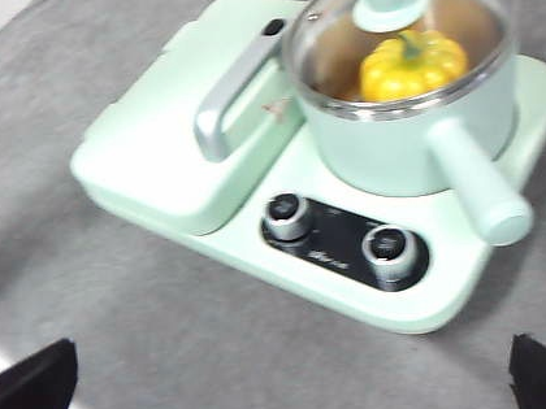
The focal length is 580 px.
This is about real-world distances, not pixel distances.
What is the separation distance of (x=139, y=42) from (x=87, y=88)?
94 millimetres

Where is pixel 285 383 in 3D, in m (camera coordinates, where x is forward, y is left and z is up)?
(0.421, -0.009, -0.130)

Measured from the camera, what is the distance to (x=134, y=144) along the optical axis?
0.500 meters

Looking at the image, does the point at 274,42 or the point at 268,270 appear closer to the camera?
the point at 268,270

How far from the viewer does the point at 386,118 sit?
1.185ft

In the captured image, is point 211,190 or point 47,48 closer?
point 211,190

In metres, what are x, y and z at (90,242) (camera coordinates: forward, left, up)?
(0.576, 0.177, -0.037)

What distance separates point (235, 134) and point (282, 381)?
18.9 centimetres

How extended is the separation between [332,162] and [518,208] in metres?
0.156

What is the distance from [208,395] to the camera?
1.428ft

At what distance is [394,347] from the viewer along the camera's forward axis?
0.412 metres

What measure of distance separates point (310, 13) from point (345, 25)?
0.031m

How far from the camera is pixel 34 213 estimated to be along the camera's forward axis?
62.8cm

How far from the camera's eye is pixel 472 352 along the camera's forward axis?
0.393 meters

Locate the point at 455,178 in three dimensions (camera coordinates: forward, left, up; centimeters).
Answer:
(34.7, -10.9, 1.6)

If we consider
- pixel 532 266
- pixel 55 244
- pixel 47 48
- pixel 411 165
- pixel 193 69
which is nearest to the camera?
pixel 411 165

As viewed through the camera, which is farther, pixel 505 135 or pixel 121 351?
pixel 121 351

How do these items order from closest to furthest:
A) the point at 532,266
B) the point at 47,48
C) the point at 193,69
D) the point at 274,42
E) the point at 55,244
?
the point at 532,266 → the point at 274,42 → the point at 193,69 → the point at 55,244 → the point at 47,48

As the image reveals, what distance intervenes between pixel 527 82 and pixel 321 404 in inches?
11.39

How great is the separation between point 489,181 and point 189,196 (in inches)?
8.61

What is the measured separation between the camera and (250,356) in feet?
1.457

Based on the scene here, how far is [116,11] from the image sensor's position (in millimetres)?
850

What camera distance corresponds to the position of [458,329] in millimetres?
406
